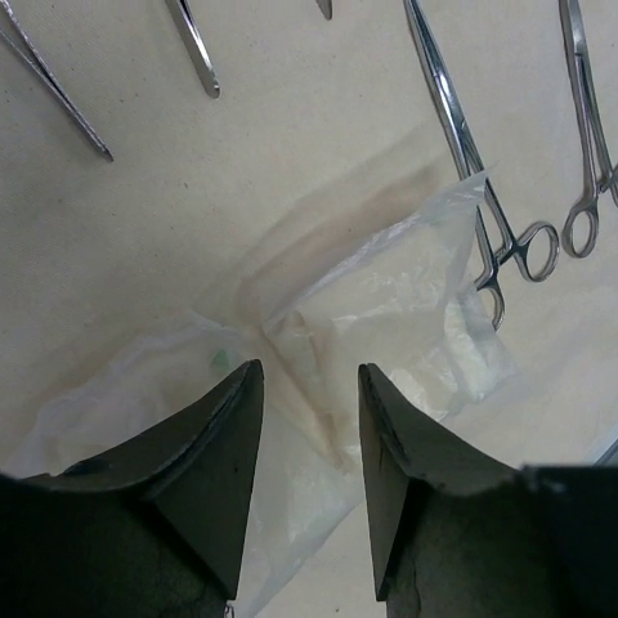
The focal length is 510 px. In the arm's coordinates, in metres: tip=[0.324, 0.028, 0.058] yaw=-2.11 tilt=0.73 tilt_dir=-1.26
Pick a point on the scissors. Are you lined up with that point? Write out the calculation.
Scissors: pixel (591, 129)
Spot straight below the gripper: (259, 326)
Gap right in the image ≈ 0.177 m
Gap up in the image ≈ 0.067 m
Image right, in the arm's axes = (cos(yaw), sin(yaw)) = (cos(-2.11), sin(-2.11)) = (-0.513, -0.858)
Image up, in the arm's axes = (-sin(yaw), cos(yaw)) = (0.858, -0.513)
Move = gap right · image right + gap up · image up = 0.177 · (-0.513, -0.858) + 0.067 · (0.858, -0.513) = (-0.033, -0.186) m
Goal = tip + move = (0.324, 0.028) + (-0.033, -0.186) = (0.291, -0.158) m
Distance to move = √((-0.033)² + (-0.186)²) = 0.189 m
Lined up (within 0.02 m)? 0.189 ≥ 0.02, so no
